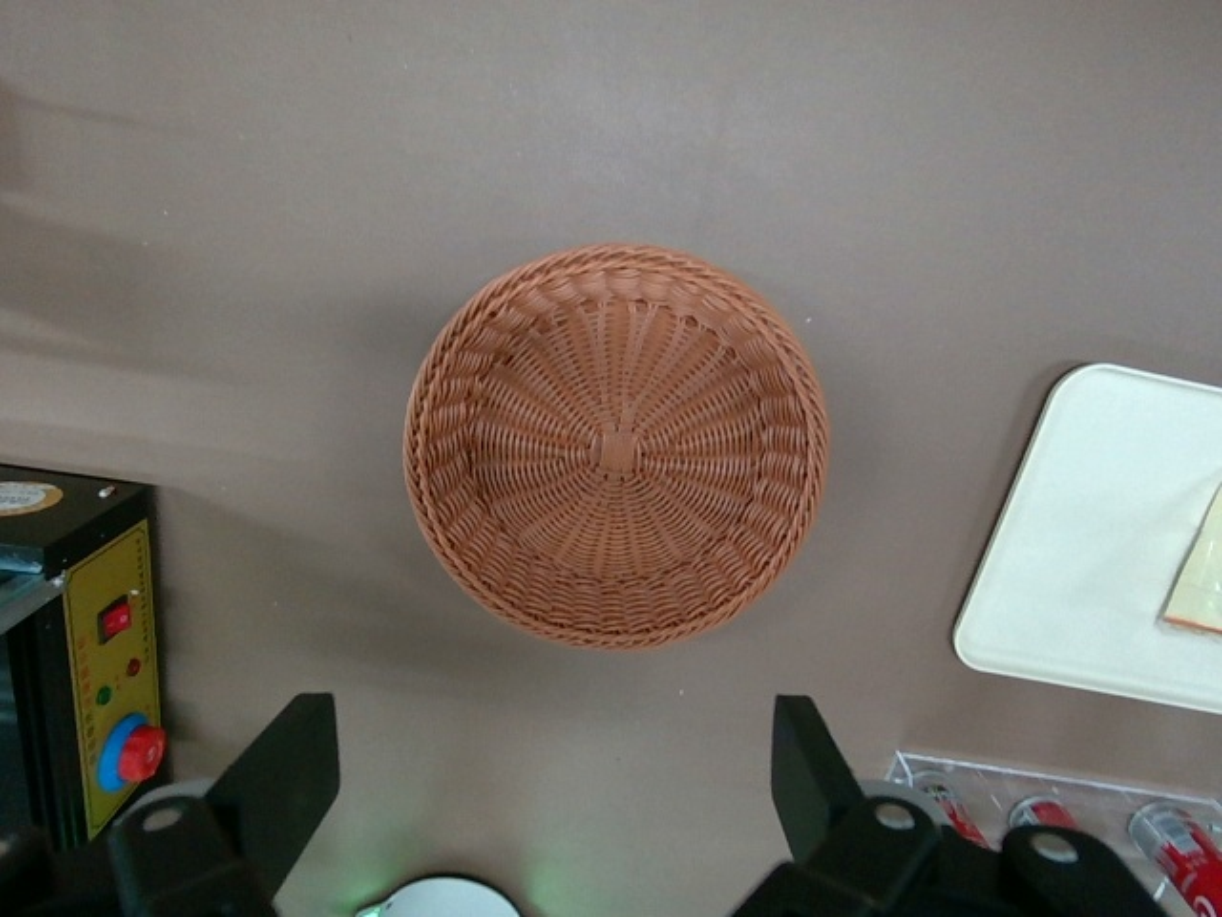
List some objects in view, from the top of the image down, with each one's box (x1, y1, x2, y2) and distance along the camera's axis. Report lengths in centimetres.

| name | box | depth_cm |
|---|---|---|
| round wicker basket | [403, 245, 829, 650] | 55.6 |
| white tray | [955, 365, 1222, 713] | 57.1 |
| black and yellow machine | [0, 464, 166, 848] | 52.7 |
| clear plastic bin | [886, 751, 1222, 917] | 67.2 |

